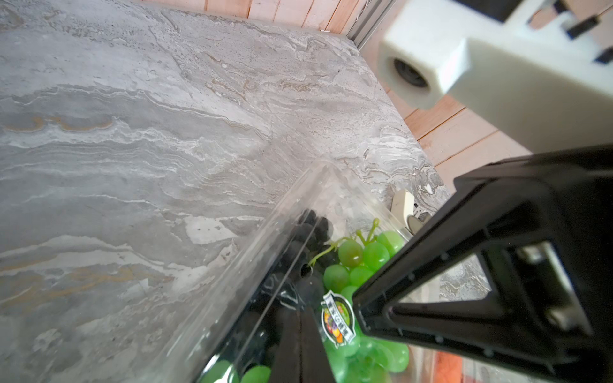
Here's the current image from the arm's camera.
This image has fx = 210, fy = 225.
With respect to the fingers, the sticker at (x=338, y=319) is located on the right.
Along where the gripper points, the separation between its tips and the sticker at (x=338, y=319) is 0.9 cm.
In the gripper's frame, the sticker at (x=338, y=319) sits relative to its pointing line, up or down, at 1.5 cm down.
